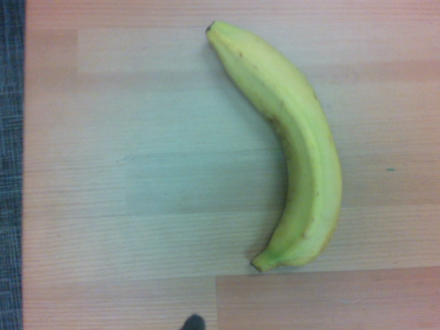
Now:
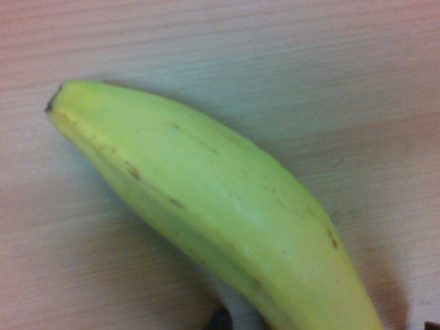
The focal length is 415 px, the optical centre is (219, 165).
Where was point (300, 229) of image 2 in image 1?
[301, 85]
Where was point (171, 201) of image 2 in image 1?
[253, 67]
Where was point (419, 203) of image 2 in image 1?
[362, 107]
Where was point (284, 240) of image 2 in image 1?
[295, 87]
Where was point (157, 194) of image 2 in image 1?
[248, 64]
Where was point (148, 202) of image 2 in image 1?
[243, 70]
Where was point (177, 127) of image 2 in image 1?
[259, 41]
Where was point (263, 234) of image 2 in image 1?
[287, 83]
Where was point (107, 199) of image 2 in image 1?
[216, 84]
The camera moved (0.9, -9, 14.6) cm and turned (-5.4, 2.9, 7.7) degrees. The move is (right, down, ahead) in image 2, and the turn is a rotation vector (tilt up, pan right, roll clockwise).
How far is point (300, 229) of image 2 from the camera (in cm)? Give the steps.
In image 1: (301, 85)
Lens distortion: small
Without the rotation = (301, 85) rotated by (5.4, -2.9, -7.7) degrees = (267, 35)
Parallax in y = 35 - 229 = -194 px
Pixels from centre = 35 - 165 = -130 px
Depth = (focal length · move down - pixels from centre · move ahead) / parallax = (415 · (-9) - (-130) · 14.6) / (-194) = (-3735 - (-1898)) / (-194) = -1837 / (-194) = 9.5 cm
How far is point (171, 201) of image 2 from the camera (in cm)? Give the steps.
In image 1: (253, 67)
Lens distortion: small
Without the rotation = (253, 67) rotated by (5.4, -2.9, -7.7) degrees = (216, 23)
Parallax in y = 23 - 201 = -178 px
Pixels from centre = 23 - 165 = -142 px
Depth = (focal length · move down - pixels from centre · move ahead) / parallax = (415 · (-9) - (-142) · 14.6) / (-178) = (-3735 - (-2073.2)) / (-178) = -1661.8 / (-178) = 9.3 cm
